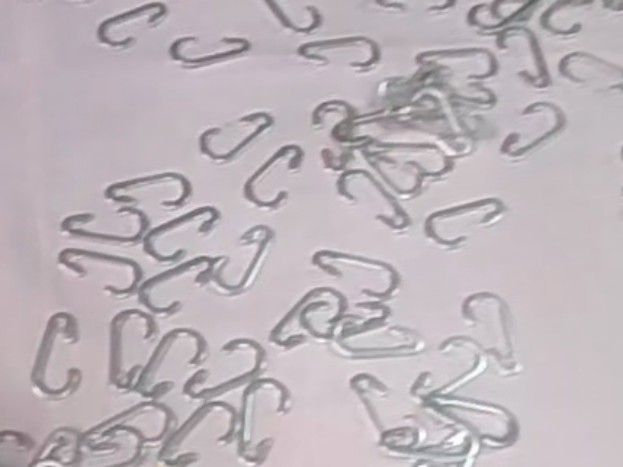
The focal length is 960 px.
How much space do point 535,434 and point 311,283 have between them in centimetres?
10.5

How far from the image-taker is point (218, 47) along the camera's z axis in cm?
46.5

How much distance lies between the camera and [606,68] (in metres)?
0.495

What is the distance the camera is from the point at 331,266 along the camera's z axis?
418 mm

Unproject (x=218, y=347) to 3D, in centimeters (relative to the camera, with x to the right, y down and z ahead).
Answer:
(-3.8, 4.6, 39.0)

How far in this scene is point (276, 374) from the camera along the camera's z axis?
1.278 ft

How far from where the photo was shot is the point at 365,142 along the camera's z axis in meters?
0.450

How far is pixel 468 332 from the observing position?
1.364 ft

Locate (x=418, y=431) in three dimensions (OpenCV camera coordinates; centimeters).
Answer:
(4.0, 7.9, 39.0)

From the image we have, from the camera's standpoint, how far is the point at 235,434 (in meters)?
0.374

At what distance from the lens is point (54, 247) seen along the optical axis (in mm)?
396

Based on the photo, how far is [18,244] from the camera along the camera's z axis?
0.395m

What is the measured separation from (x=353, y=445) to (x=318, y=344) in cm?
4.4

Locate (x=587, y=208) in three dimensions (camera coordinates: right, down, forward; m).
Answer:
(0.114, -0.008, 0.457)

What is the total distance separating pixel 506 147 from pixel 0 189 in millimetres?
225
